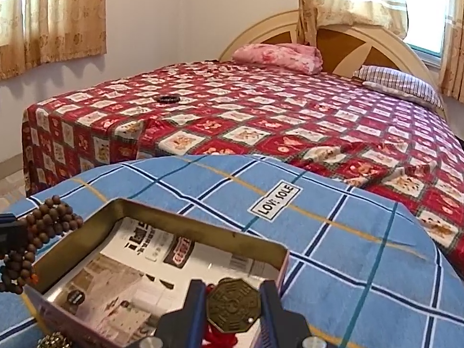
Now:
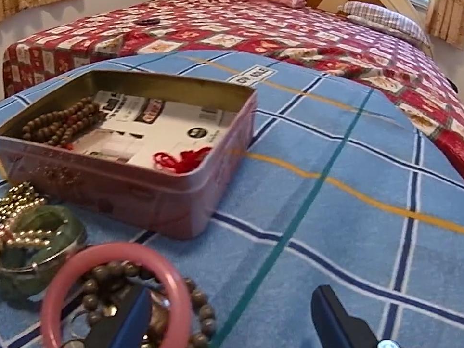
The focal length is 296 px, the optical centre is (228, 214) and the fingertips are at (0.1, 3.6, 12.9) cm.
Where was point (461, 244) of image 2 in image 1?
out of view
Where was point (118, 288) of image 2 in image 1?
out of view
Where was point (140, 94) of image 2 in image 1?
[169, 230]
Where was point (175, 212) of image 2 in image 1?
out of view
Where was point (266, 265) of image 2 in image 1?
out of view
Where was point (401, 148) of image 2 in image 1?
[420, 287]
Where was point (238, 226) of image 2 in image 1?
out of view
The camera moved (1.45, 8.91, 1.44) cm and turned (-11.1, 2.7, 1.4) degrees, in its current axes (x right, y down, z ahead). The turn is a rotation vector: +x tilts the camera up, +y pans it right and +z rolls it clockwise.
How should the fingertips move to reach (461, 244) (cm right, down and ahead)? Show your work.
Same point in image 1: out of view, so can't triangulate
Depth by eye ≈ 16.4 cm
Right of the camera ≈ 16.9 cm
Down from the camera ≈ 2.2 cm
Offset = (right, down, depth) - fingertips = (16.9, 2.2, 16.4) - (0.1, 3.6, 12.9) = (16.8, -1.4, 3.5) cm
Between the fingers? no
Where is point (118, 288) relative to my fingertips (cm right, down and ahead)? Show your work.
Same point in image 1: out of view, so can't triangulate
Depth by eye ≈ 13.2 cm
Right of the camera ≈ -5.3 cm
Down from the camera ≈ 3.6 cm
Offset = (right, down, depth) - fingertips = (-5.3, 3.6, 13.2) - (0.1, 3.6, 12.9) = (-5.4, 0.0, 0.3) cm
Between the fingers? no
